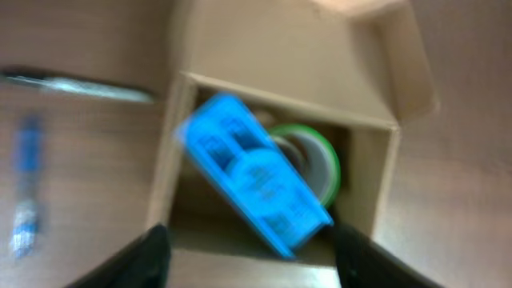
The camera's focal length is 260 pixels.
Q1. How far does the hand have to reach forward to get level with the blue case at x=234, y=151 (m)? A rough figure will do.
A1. 0.11 metres forward.

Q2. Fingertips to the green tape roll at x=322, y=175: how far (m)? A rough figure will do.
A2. 0.18 metres.

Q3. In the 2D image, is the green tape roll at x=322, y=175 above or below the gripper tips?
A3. The green tape roll at x=322, y=175 appears above the gripper tips in the 2D image.

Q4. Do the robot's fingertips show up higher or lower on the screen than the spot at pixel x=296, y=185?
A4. In the image, the robot's fingertips appear lower than the spot at pixel x=296, y=185.

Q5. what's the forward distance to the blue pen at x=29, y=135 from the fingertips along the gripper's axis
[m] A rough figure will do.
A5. The blue pen at x=29, y=135 is 0.16 metres ahead.

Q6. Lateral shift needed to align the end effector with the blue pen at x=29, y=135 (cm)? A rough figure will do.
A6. About 23 centimetres left, I think.

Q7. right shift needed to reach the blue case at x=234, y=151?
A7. No

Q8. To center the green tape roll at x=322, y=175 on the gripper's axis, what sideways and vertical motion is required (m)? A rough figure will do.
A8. The gripper should go 0.07 metres right and 0.07 metres down.

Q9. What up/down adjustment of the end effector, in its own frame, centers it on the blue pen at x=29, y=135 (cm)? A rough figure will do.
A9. The TCP, moving up or down in the tool frame to center on the blue pen at x=29, y=135, needs to go 3 centimetres down.

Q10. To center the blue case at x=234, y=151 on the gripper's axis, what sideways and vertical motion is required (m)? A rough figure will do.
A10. The sideways and vertical offset from the gripper's axis to the blue case at x=234, y=151 is 0.02 metres left and 0.02 metres down.

